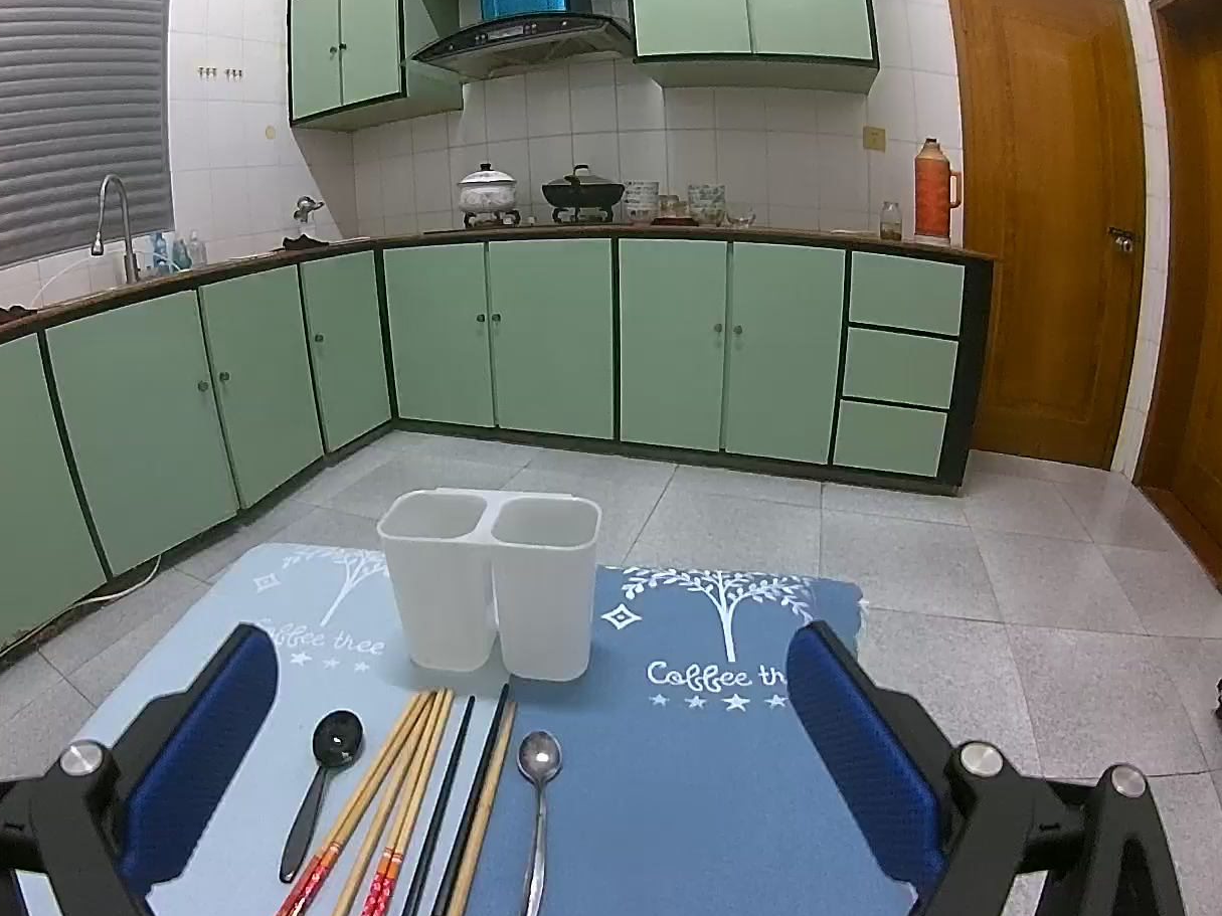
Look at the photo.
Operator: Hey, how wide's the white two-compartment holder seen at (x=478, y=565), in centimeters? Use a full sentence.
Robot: The width of the white two-compartment holder seen at (x=478, y=565) is 14.3cm.
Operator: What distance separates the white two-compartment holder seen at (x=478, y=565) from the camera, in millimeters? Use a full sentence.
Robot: Along the camera's viewing axis, the white two-compartment holder seen at (x=478, y=565) is 414mm out.
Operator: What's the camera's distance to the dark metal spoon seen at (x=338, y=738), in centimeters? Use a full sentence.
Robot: Relative to the camera, the dark metal spoon seen at (x=338, y=738) sits at a depth of 37.5cm.
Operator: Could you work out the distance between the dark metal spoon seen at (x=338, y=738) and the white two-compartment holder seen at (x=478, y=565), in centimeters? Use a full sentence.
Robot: The distance separating the dark metal spoon seen at (x=338, y=738) and the white two-compartment holder seen at (x=478, y=565) is roughly 15.7cm.
